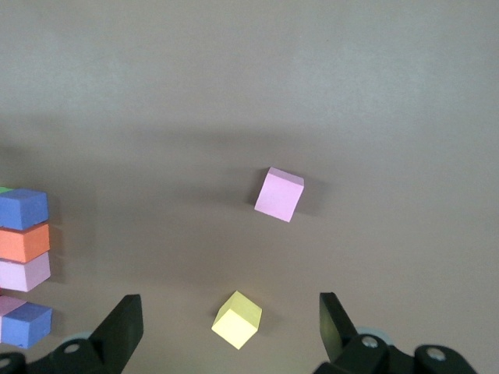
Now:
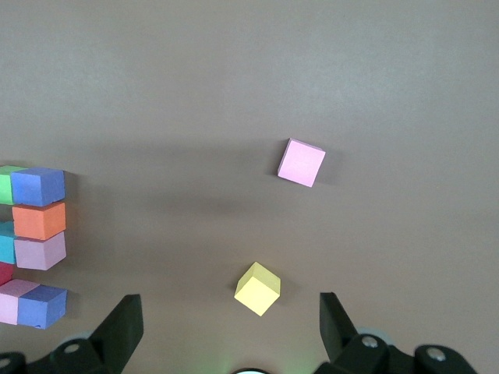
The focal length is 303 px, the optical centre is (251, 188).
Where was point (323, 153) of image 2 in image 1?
[301, 187]
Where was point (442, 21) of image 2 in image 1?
[435, 45]
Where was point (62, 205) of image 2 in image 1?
[45, 226]
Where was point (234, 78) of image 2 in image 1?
[212, 103]
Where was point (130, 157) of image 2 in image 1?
[110, 180]
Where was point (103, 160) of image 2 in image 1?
[84, 183]
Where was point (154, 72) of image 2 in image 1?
[132, 96]
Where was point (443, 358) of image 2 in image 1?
on the gripper
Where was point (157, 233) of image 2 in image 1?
[138, 257]
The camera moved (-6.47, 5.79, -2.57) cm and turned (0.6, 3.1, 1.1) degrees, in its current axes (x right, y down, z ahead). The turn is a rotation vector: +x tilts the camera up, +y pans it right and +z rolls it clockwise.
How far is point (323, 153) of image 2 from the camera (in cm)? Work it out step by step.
Same point in image 1: (301, 187)
Lens distortion: small
With the camera's turn undone = (301, 187) rotated by (-0.6, -3.1, -1.1) degrees = (284, 189)
Disparity in x = 284 - 323 = -39 px
Pixels from centre = 284 - 251 = 33 px
Depth = (focal length * move right - pixels from centre * move ahead) / disparity = (303 * (-6.47) - 33 * (-2.57)) / (-39) = (-1960.41 - (-84.81)) / (-39) = -1875.6 / (-39) = 48.1 cm
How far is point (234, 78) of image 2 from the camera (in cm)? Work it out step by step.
Same point in image 1: (212, 103)
Lens distortion: small
With the camera's turn undone = (212, 103) rotated by (-0.6, -3.1, -1.1) degrees = (194, 107)
Disparity in x = 194 - 234 = -40 px
Pixels from centre = 194 - 251 = -57 px
Depth = (focal length * move right - pixels from centre * move ahead) / disparity = (303 * (-6.47) - (-57) * (-2.57)) / (-40) = (-1960.41 - 146.49) / (-40) = -2106.9 / (-40) = 52.7 cm
